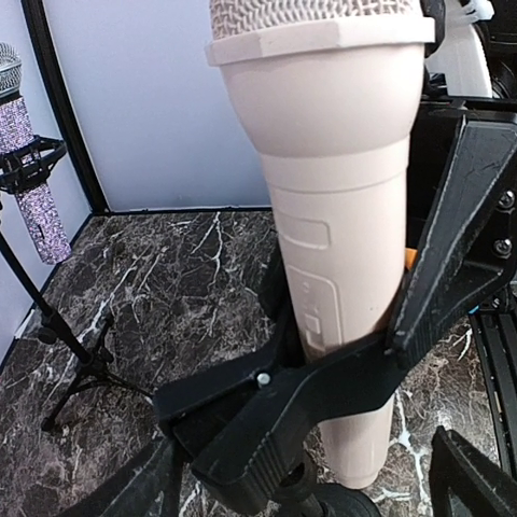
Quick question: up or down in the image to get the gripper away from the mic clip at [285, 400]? Down.
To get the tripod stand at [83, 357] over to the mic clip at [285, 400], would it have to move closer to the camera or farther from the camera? Closer.
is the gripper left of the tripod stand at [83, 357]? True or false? False.
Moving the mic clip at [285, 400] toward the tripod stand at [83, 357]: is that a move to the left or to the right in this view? Left.
